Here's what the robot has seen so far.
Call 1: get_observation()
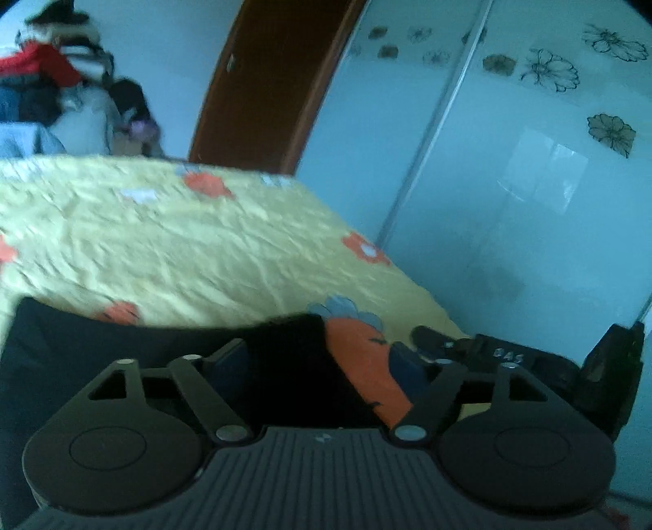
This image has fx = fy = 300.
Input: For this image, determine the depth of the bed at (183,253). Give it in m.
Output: It's about 0.317 m away.
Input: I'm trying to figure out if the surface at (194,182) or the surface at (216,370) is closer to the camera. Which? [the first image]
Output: Should be the surface at (216,370).
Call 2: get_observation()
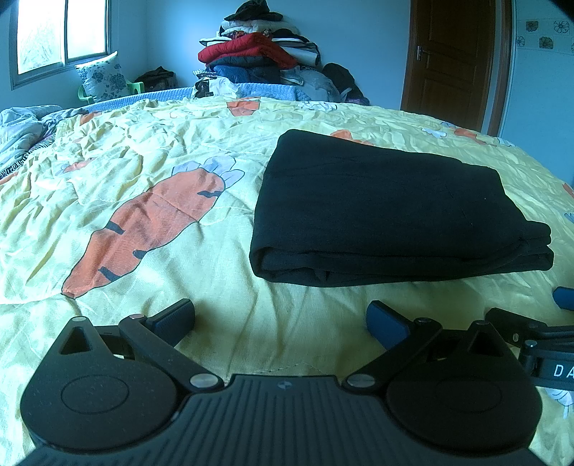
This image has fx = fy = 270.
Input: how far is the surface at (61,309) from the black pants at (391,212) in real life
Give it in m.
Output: Around 0.247 m.
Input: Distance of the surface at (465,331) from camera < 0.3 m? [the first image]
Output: no
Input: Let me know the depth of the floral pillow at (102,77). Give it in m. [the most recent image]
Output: Looks like 1.416 m.
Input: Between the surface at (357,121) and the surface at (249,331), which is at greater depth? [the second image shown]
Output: The surface at (357,121) is the more distant one.
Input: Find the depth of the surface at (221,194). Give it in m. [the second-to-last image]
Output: 0.478 m from the camera.
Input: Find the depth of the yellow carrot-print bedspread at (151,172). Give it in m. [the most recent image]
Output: Somewhere near 0.281 m.
